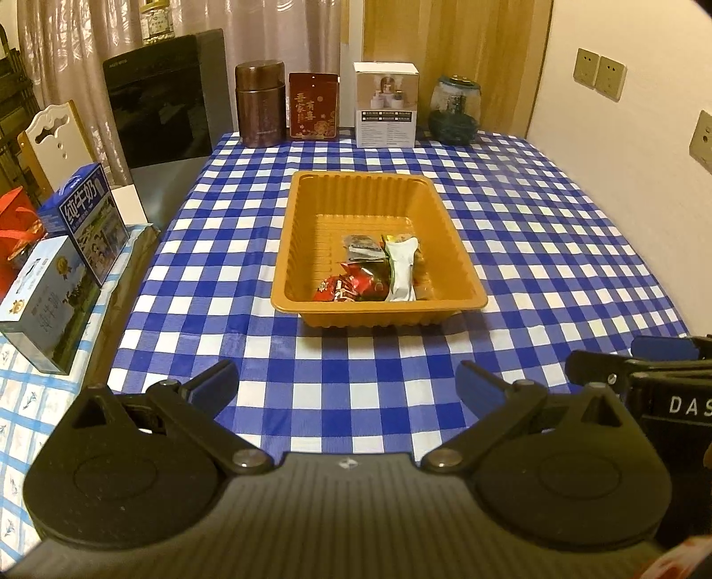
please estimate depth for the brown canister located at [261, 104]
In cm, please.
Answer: 63.5 centimeters
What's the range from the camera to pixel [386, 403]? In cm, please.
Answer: 30.4 centimeters
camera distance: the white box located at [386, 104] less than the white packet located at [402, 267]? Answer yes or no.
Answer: no
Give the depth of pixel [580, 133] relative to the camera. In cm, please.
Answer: 60.2 centimeters
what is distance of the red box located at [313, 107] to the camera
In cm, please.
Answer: 66.5 centimeters
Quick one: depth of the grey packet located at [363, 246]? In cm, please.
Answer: 38.9 centimeters
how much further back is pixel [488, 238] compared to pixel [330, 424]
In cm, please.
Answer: 20.2 centimeters
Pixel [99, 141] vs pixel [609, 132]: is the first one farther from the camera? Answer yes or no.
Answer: yes
